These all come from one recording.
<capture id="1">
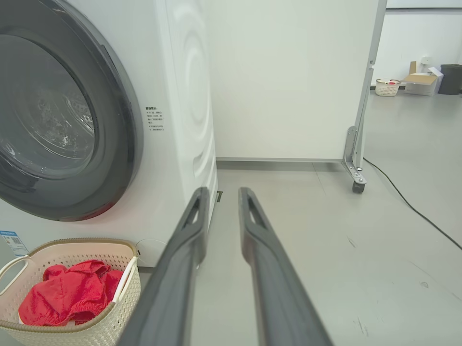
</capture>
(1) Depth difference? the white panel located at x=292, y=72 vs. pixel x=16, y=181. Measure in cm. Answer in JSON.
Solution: {"result_cm": 49.3}
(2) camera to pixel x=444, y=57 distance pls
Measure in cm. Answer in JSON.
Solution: {"result_cm": 251.2}
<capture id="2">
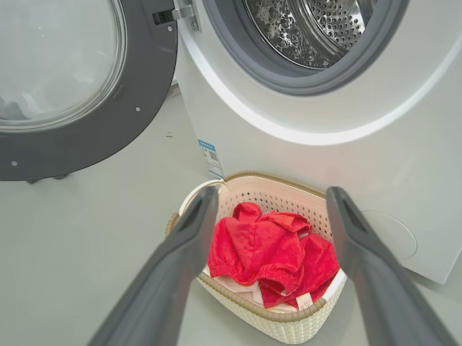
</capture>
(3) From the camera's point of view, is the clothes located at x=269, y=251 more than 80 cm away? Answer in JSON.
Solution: {"result": false}
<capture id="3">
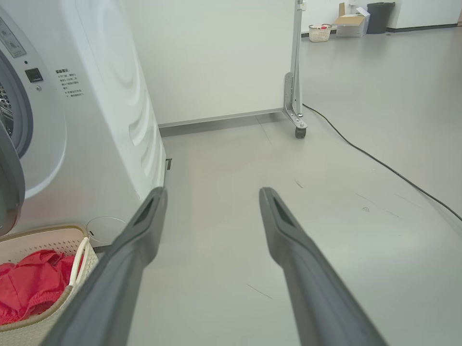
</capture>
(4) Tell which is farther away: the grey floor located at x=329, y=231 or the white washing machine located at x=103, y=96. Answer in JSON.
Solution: {"result": "grey floor"}
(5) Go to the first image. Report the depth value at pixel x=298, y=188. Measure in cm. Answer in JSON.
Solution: {"result_cm": 101.7}
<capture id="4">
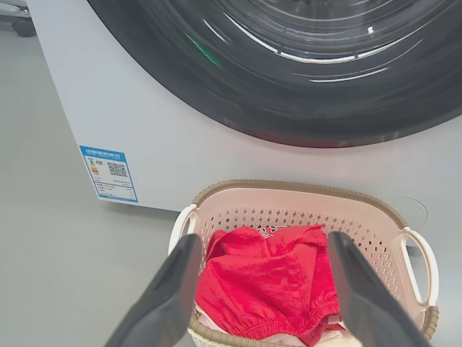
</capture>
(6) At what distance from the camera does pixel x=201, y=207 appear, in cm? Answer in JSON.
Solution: {"result_cm": 38.0}
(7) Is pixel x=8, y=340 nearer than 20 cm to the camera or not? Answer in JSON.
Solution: {"result": false}
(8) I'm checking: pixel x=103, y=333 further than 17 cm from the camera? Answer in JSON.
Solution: {"result": true}
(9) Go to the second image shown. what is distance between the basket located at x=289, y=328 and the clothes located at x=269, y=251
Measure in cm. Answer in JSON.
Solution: {"result_cm": 11.9}
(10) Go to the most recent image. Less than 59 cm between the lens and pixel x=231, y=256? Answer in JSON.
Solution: {"result": true}
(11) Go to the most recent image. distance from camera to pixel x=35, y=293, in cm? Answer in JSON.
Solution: {"result_cm": 40.9}
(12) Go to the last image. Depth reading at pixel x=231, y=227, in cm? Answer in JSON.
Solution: {"result_cm": 42.1}
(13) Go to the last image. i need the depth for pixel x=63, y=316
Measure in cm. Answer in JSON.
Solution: {"result_cm": 39.6}
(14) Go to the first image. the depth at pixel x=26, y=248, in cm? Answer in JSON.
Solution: {"result_cm": 64.5}
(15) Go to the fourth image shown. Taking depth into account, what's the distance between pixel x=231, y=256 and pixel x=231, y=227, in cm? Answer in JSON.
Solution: {"result_cm": 5.6}
